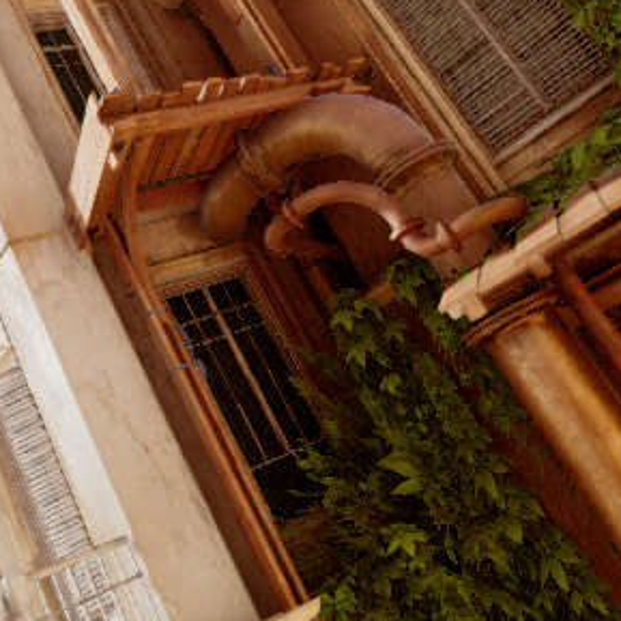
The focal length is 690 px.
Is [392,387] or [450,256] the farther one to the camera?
[392,387]

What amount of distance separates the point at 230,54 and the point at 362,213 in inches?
91.8

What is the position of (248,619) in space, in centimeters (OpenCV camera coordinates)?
(-50, 242, 530)

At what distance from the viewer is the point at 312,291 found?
7.29m

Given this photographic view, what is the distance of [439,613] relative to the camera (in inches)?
221

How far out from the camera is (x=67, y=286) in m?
5.94

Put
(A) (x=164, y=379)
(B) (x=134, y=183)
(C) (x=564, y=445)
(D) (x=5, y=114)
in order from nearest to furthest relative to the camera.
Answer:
(C) (x=564, y=445), (B) (x=134, y=183), (A) (x=164, y=379), (D) (x=5, y=114)

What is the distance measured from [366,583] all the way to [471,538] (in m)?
0.92

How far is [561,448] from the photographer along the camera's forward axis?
5.29 metres

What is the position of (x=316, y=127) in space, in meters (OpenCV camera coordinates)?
(0.01, -1.56, 6.10)

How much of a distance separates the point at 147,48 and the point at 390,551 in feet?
20.4

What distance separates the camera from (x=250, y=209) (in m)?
6.83

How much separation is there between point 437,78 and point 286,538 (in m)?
4.47

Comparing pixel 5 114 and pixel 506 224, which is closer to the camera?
pixel 506 224

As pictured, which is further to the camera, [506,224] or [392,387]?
[392,387]

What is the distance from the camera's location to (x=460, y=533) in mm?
5926

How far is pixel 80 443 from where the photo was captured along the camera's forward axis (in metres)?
5.50

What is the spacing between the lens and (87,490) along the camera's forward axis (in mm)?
5505

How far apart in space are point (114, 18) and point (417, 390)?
5841 millimetres

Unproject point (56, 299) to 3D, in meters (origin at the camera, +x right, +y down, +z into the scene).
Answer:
(-2.26, -0.10, 5.83)

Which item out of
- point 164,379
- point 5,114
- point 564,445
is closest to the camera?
point 564,445

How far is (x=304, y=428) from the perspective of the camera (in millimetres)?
6993

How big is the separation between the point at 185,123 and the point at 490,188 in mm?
2789
